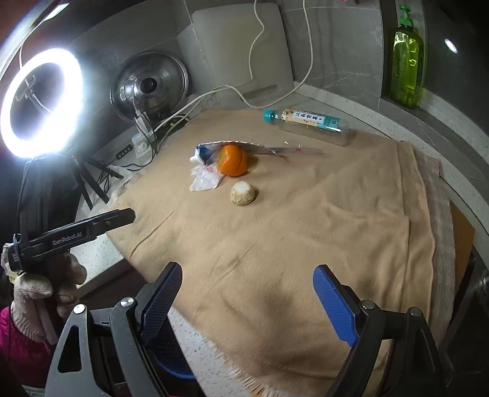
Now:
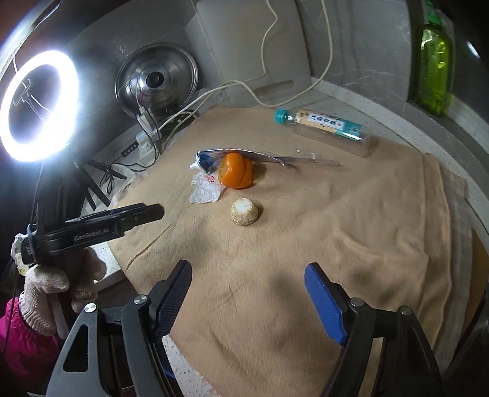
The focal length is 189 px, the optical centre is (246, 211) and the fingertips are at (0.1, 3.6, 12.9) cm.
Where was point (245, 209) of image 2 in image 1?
[244, 190]
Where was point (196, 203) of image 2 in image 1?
[197, 191]
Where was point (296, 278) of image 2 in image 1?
[295, 241]
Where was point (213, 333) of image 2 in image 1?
[224, 299]
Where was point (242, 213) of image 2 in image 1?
[242, 193]
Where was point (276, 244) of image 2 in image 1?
[274, 216]
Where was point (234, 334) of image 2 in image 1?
[244, 296]
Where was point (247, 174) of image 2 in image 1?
[243, 163]
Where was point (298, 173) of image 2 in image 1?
[287, 161]
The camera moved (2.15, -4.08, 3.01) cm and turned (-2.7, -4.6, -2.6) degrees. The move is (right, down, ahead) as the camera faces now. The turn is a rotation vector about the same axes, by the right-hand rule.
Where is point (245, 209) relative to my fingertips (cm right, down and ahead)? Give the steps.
Match in image 1: (244, 190)
Lens distortion: small
Without the rotation = (244, 190) rotated by (2.7, 4.6, 2.6) degrees = (260, 181)
Disparity in y = 181 - 209 = -28 px
Pixels from centre = 181 - 211 = -30 px
Depth = (focal length * move down - pixels from centre * move ahead) / disparity = (189 * (-4.08) - (-30) * 3.01) / (-28) = (-771.12 - (-90.3)) / (-28) = -680.82 / (-28) = 24.3 cm
Right of the camera = (x - centre x) * depth / focal length = (245 - 246) * 24.3 / 189 = -0.1 cm
Down from the camera = (y - centre y) * depth / focal length = (209 - 211) * 24.3 / 189 = -0.3 cm
Offset = (right, down, depth) - fingertips = (-0.1, -0.3, 24.3) - (0.1, 3.6, 12.9) = (-0.2, -3.9, 11.4) cm
Between the fingers? no
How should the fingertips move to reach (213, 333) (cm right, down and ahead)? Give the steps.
Match in image 1: (224, 299)
Lens distortion: too large to triangulate
Depth by eye: about 16.2 cm
Right of the camera: about -3.3 cm
Down from the camera: about 12.5 cm
Offset = (right, down, depth) - fingertips = (-3.3, 12.5, 16.2) - (0.1, 3.6, 12.9) = (-3.4, 8.9, 3.3) cm
Between the fingers? no
